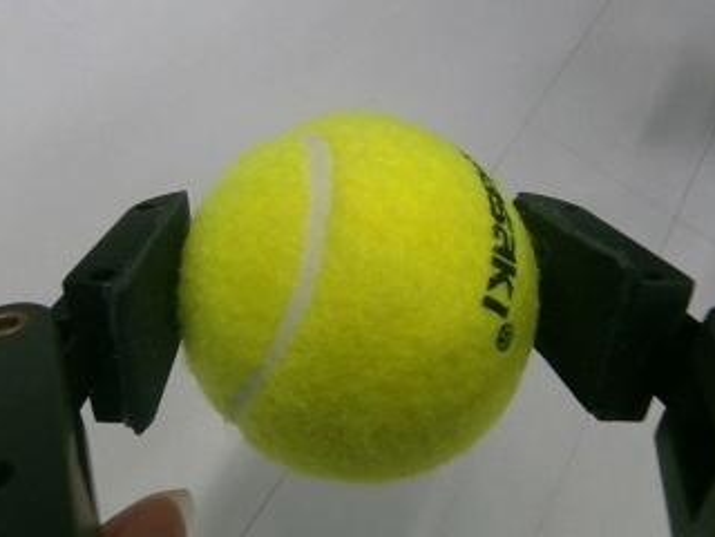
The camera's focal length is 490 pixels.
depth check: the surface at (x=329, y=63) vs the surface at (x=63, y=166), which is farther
The surface at (x=329, y=63) lies farther out.

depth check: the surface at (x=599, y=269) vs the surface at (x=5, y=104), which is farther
The surface at (x=5, y=104) lies farther out.

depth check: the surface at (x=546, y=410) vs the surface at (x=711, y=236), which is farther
The surface at (x=711, y=236) lies farther out.

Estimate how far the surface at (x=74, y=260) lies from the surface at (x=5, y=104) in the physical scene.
Looks like 91 mm.

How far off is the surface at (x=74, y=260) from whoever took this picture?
The camera is 194 mm from the surface at (x=74, y=260).

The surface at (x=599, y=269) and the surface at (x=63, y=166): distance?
Approximately 220 mm.

